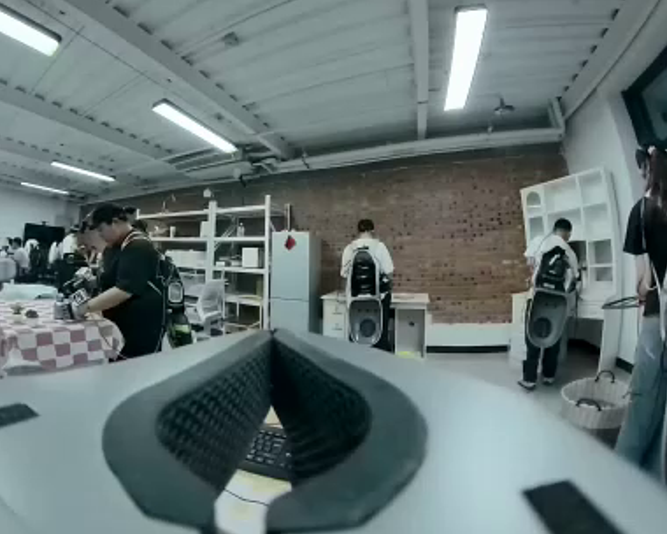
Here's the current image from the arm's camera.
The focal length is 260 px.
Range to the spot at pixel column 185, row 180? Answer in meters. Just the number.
4.27
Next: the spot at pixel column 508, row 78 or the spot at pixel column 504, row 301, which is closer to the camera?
spot at pixel column 508, row 78
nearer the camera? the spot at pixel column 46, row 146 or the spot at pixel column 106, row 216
spot at pixel column 106, row 216
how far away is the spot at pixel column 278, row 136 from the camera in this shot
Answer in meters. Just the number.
3.35
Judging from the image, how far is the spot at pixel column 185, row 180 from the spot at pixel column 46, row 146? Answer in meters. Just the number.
2.71
